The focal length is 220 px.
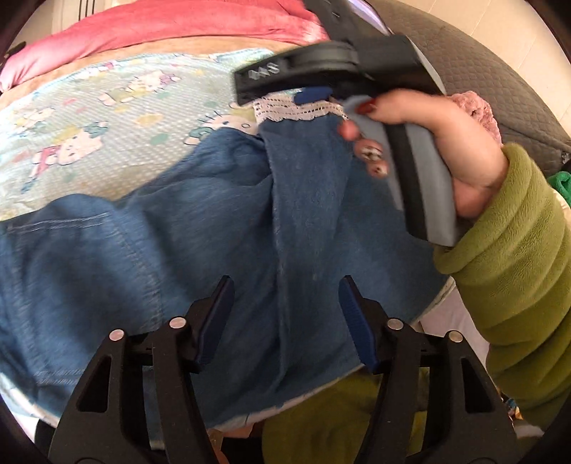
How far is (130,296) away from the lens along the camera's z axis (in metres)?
0.101

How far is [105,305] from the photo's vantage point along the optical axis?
8.7 centimetres

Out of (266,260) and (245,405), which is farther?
(266,260)

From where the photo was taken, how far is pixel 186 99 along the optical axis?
0.754ft

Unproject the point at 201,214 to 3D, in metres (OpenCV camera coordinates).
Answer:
(-0.058, -0.009, 0.144)

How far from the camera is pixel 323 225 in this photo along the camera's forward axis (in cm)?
17.2

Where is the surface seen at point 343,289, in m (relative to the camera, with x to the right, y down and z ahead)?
(0.030, 0.031, 0.108)

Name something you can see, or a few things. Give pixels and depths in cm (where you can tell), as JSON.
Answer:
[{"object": "blue denim pants", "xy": [200, 243], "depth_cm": 13.6}, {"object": "green fleece sleeve", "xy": [514, 278]}, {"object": "grey padded headboard", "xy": [475, 71]}]

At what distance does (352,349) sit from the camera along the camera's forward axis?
13.7 centimetres

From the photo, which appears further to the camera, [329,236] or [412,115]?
[329,236]

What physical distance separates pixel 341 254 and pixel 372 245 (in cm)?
3.5

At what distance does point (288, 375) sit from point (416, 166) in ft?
0.501

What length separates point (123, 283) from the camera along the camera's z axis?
0.102 m

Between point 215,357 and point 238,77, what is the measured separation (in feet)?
0.581

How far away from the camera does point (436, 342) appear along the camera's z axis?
0.064 m

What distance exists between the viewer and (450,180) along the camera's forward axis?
4.17 inches

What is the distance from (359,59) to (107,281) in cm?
18.9
